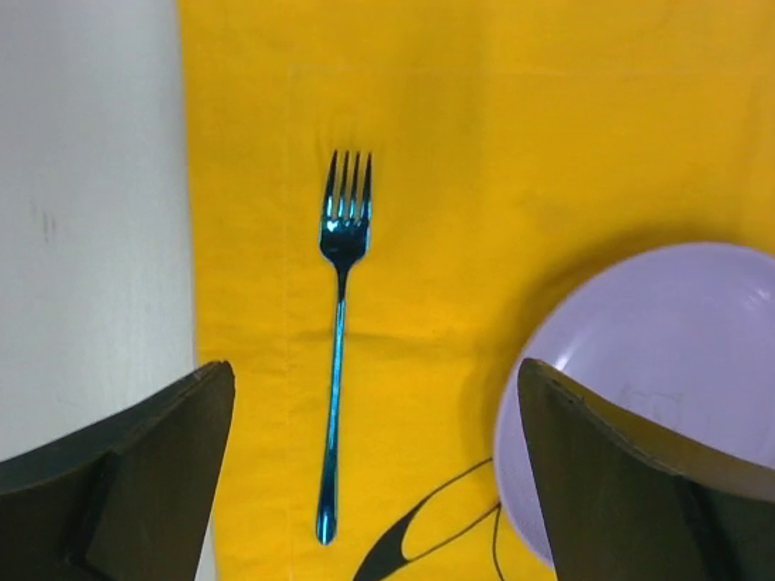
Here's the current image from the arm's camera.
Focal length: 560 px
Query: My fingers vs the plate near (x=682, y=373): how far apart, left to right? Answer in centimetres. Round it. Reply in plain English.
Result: Looks like 17 centimeters right.
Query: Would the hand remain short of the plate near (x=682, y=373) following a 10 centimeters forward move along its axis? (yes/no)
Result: No.
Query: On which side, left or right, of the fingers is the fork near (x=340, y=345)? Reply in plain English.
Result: It's left for the fork near (x=340, y=345).
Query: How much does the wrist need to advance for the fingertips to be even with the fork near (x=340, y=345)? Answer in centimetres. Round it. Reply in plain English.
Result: 8 centimeters along the approach axis.
